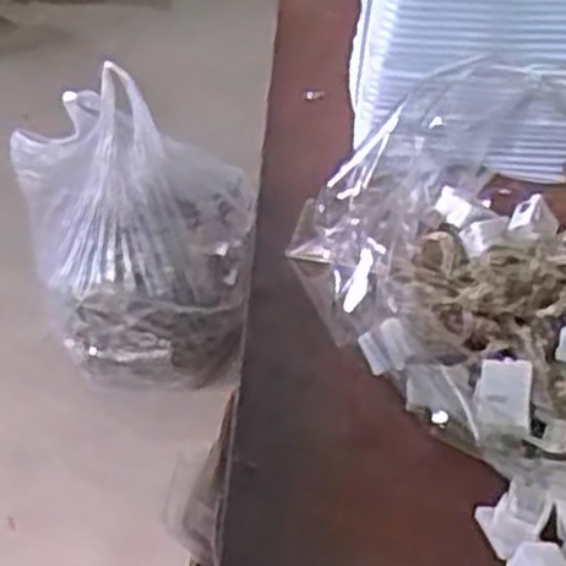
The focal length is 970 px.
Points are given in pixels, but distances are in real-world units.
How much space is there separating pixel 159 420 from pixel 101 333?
0.139m

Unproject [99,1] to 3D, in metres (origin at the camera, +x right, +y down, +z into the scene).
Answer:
(-0.445, -0.683, 2.312)

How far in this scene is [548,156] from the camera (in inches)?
21.05

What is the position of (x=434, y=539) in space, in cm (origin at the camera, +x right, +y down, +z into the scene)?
(6.0, 10.2, 39.3)

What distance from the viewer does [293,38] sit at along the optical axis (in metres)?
0.665

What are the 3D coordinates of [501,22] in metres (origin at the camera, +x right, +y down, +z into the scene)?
(0.113, -0.134, 0.495)

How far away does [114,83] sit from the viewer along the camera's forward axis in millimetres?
1254

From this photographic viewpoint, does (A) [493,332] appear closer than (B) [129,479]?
Yes

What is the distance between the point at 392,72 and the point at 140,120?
2.699 feet

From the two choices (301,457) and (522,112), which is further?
(522,112)

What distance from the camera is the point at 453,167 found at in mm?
555

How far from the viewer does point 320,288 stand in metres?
0.482

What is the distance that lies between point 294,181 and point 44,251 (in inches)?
35.65

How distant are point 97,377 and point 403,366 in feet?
3.069

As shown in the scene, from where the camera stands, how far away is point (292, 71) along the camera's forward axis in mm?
623

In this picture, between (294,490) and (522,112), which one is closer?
(294,490)

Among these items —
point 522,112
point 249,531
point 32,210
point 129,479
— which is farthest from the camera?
point 32,210

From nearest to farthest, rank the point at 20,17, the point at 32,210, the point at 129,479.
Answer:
1. the point at 129,479
2. the point at 32,210
3. the point at 20,17

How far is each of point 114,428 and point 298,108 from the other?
2.456 feet

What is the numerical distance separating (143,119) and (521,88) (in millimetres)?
857

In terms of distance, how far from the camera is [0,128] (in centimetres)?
181.9

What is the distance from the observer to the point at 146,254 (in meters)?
1.292

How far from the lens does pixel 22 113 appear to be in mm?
1850
